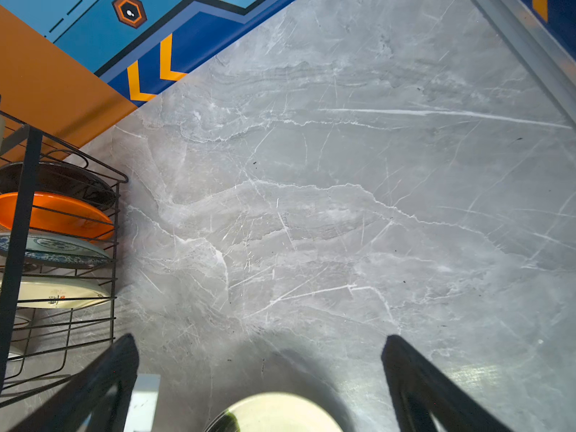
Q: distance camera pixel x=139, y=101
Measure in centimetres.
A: Roughly 48.4 centimetres.
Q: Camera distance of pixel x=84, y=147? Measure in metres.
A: Roughly 0.500 metres.
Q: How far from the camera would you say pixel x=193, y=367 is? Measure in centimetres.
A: Roughly 30.4 centimetres.
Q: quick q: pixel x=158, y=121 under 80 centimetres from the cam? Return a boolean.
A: True
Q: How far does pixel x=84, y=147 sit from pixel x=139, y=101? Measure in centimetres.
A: Roughly 16.6 centimetres.
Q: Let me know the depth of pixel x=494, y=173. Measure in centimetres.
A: Roughly 24.9 centimetres.
